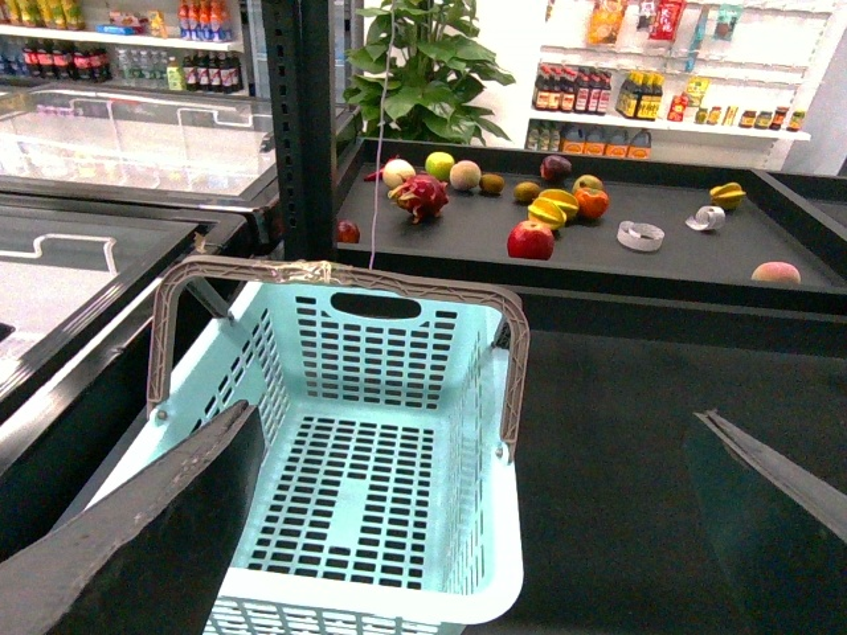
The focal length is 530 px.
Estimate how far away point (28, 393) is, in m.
0.494
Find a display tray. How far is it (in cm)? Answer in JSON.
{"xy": [786, 232], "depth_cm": 135.6}
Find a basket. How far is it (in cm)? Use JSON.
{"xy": [384, 377], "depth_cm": 67.7}
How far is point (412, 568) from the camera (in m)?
0.527
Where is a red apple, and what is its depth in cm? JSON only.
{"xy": [531, 241], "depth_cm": 107.2}
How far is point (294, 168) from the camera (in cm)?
80.7
